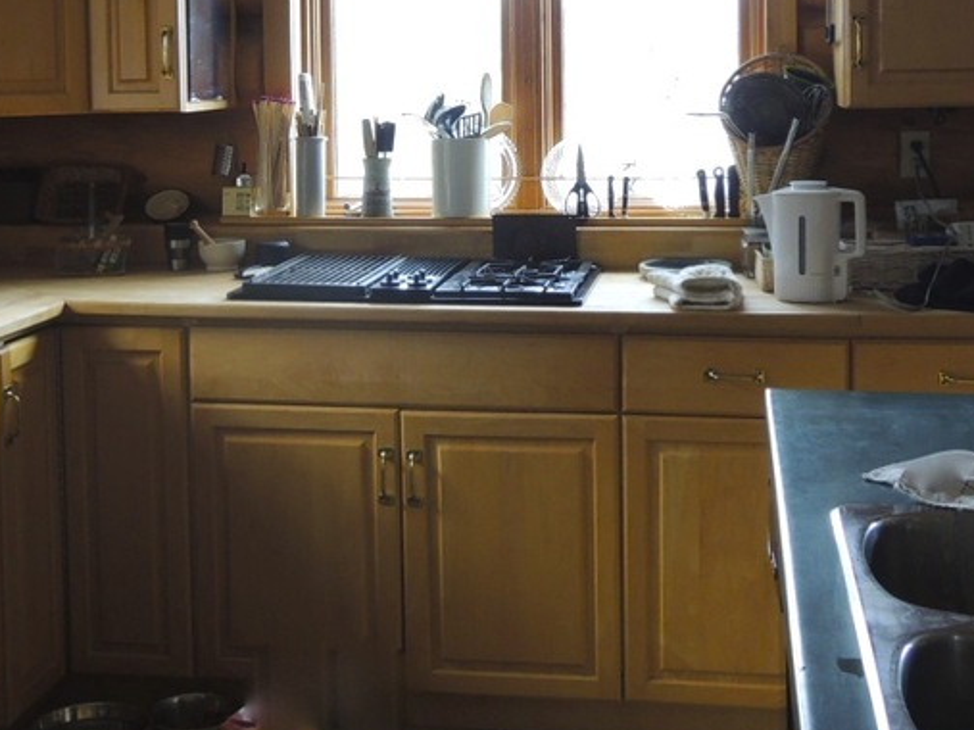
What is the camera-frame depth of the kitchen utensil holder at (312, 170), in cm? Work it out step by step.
Edge pixels: (310, 134), (310, 217)
Real size across the line of sight ~ 20.9 cm
Apparent size = 217 - 134 = 83 px
Focal length ~ 1600 px
Depth = focal length * real size / apparent size = 1600 * 20.9 / 83 = 402.9 cm
